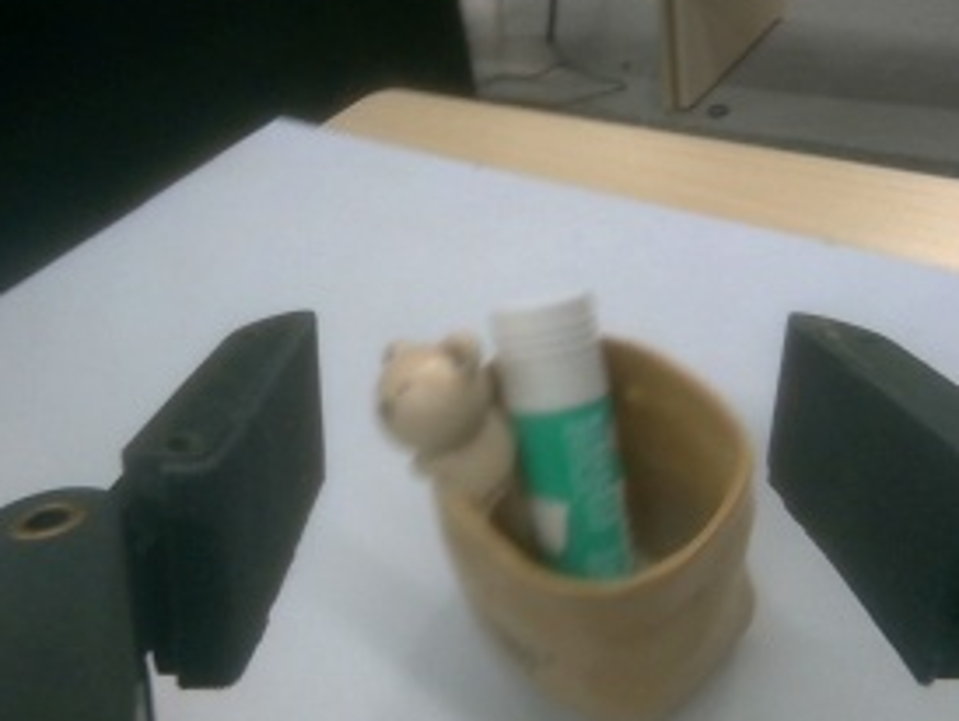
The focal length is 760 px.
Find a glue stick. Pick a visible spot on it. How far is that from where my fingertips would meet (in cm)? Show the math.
Where the fingertips would meet: at (537, 370), depth ~ 11.2 cm
Glue stick: at (547, 351), depth ~ 17.7 cm
Ahead = object depth - fingertip depth = 17.7 - 11.2 = 6.5 cm
Right of the fingertips ~ 0.8 cm
Down from the fingertips ~ 0.0 cm
Distance = sqrt(ahead**2 + right**2 + down**2) = sqrt(6.5**2 + 0.8**2 + 0.0**2) = 6.5 cm
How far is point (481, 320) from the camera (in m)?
0.336
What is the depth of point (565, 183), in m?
0.406
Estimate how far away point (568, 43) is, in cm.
208.1
